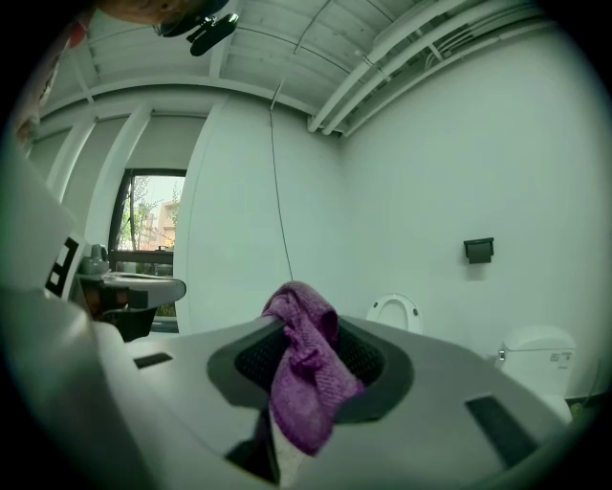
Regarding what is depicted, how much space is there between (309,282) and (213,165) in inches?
48.99

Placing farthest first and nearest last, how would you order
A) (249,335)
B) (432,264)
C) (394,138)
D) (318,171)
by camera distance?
1. (318,171)
2. (394,138)
3. (432,264)
4. (249,335)

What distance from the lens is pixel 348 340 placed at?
0.078 m

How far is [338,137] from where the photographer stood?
1.694m

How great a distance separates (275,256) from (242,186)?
613 mm

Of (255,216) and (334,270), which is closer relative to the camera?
(255,216)

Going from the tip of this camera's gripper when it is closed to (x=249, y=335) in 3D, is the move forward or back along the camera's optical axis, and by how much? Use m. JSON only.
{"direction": "back", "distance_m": 0.037}

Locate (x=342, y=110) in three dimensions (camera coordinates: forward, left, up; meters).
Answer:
(1.158, -0.327, 1.380)

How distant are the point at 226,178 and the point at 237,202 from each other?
0.222 metres

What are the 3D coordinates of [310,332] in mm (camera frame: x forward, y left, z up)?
(83, 1, -56)

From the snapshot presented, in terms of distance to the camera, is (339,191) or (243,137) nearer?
(243,137)

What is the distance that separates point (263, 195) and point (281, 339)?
1181 mm

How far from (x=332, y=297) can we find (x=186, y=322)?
3.881ft

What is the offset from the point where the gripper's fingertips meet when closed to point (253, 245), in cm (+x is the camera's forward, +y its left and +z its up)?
(91.7, 41.5, 4.5)

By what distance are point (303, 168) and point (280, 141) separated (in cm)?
37.6

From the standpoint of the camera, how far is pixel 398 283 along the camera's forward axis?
1.037 metres

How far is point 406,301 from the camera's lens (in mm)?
688

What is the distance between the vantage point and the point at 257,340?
0.066 m

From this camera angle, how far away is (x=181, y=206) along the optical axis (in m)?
0.786

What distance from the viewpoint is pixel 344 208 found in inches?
60.69

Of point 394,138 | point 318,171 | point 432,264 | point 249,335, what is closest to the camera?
point 249,335

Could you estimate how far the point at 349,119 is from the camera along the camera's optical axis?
1491 millimetres

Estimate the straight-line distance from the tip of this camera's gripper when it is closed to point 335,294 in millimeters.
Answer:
1323

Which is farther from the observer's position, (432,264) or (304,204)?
(304,204)

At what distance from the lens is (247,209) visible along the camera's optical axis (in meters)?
1.031

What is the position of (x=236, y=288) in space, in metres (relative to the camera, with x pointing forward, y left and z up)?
(0.918, 0.517, -0.308)

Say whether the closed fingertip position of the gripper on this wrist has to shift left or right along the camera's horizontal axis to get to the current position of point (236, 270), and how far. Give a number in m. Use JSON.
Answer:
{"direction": "left", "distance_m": 0.513}
